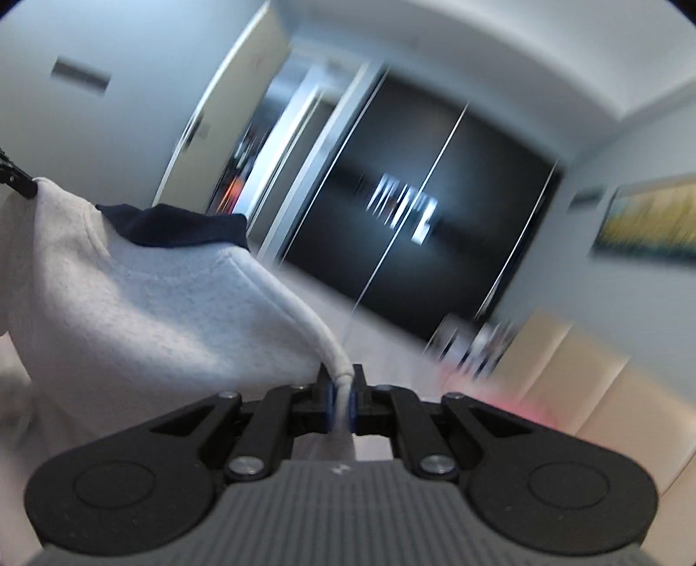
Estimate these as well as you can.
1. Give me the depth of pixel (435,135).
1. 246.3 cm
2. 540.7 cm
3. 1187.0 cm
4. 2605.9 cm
1
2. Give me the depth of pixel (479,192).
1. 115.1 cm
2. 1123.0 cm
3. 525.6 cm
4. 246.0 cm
4
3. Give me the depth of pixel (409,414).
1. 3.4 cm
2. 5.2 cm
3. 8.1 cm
3
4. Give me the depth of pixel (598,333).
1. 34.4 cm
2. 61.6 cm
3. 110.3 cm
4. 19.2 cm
3
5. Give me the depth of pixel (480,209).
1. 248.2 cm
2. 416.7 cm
1
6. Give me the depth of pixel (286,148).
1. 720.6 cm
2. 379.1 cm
2
